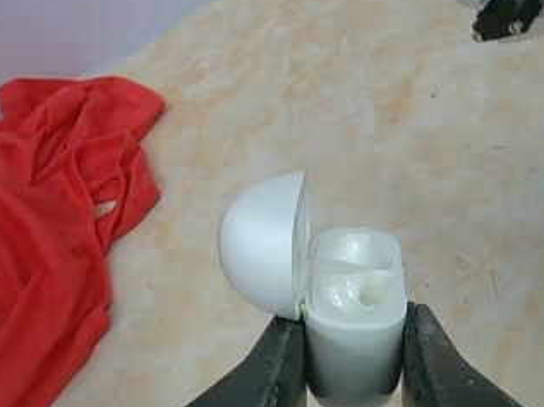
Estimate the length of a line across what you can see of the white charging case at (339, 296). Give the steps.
Actual size ≈ 4.8 cm
Opposite edges: (257, 186), (399, 376)
Size in pixels = √((399 − 257)² + (376 − 186)²) = 237 px
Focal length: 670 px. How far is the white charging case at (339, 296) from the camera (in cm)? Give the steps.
Distance = focal length × actual size ÷ size in pixels = 670 × 4.8 ÷ 237 = 13.6 cm
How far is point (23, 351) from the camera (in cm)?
43.2
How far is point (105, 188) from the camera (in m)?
0.523
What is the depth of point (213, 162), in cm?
51.6
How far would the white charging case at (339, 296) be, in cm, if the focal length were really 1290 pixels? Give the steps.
Distance = focal length × actual size ÷ size in pixels = 1290 × 4.8 ÷ 237 = 26.1 cm
